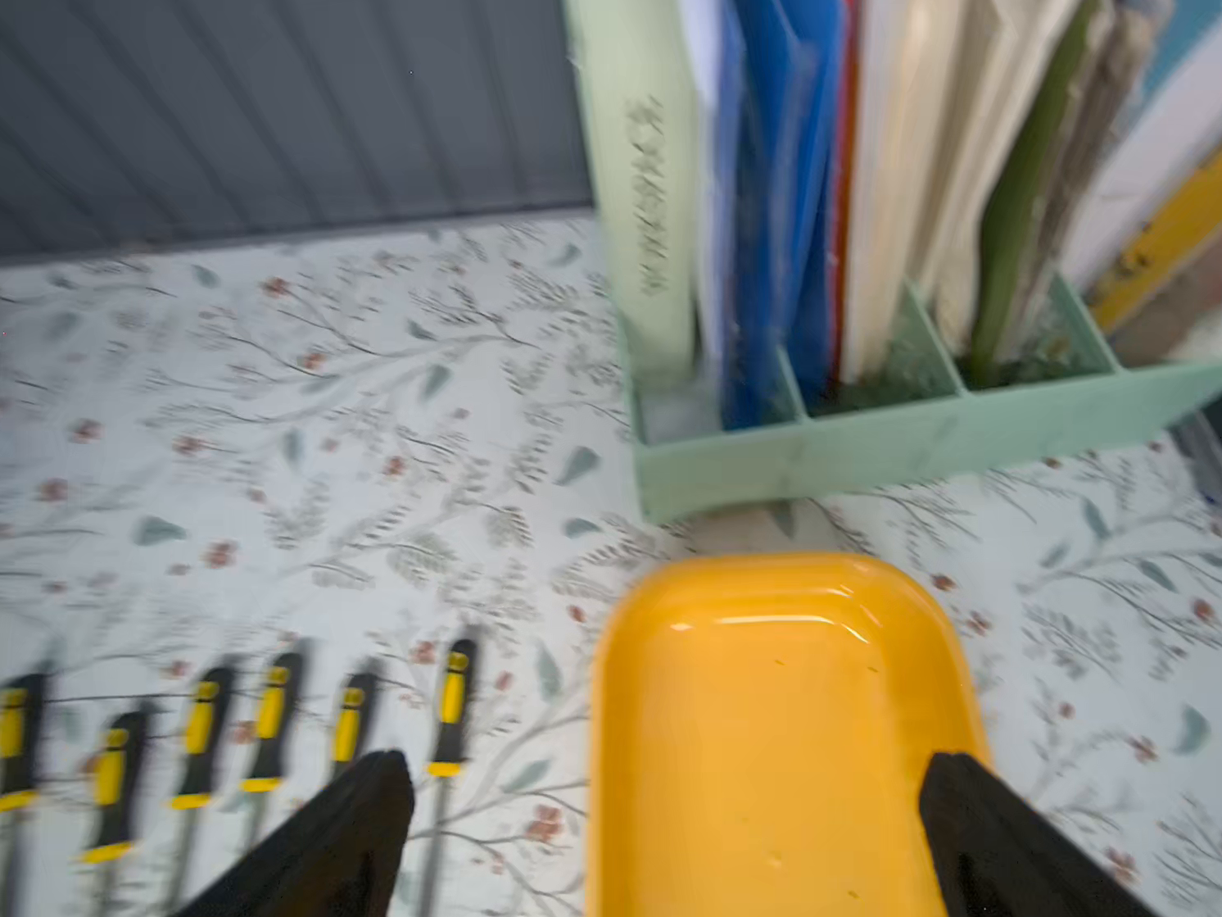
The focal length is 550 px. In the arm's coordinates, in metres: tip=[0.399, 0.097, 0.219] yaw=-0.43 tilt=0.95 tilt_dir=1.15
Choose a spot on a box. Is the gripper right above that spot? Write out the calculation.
Box: at (779, 756)
Where the gripper would land: (678, 779)
Error right in the image: about 0.052 m
Error up in the image: about 0.009 m
Image right, in the arm's axes = (cos(yaw), sin(yaw)) = (cos(-0.43), sin(-0.43)) = (0.909, -0.417)
Image up, in the arm's axes = (-sin(yaw), cos(yaw)) = (0.417, 0.909)
Move = error right * image right + error up * image up = 0.052 * (0.909, -0.417) + 0.009 * (0.417, 0.909) = (0.051, -0.014) m
Target = tip + move = (0.399, 0.097) + (0.051, -0.014) = (0.450, 0.083) m
Length of the move = sqrt(0.051^2 + (-0.014)^2) = 0.053 m
Lined up (within 0.02 m)? 0.053 >= 0.02, so no
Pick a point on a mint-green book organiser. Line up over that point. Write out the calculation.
Mint-green book organiser: at (887, 446)
Where the gripper would land: (678, 779)
Error right in the image: about 0.113 m
Error up in the image: about 0.150 m
Image right, in the arm's axes = (cos(yaw), sin(yaw)) = (cos(-0.43), sin(-0.43)) = (0.909, -0.417)
Image up, in the arm's axes = (-sin(yaw), cos(yaw)) = (0.417, 0.909)
Move = error right * image right + error up * image up = 0.113 * (0.909, -0.417) + 0.150 * (0.417, 0.909) = (0.165, 0.089) m
Target = tip + move = (0.399, 0.097) + (0.165, 0.089) = (0.564, 0.186) m
Length of the move = sqrt(0.165^2 + 0.089^2) = 0.187 m
Lined up to begin with (within 0.02 m)? 0.187 >= 0.02, so no
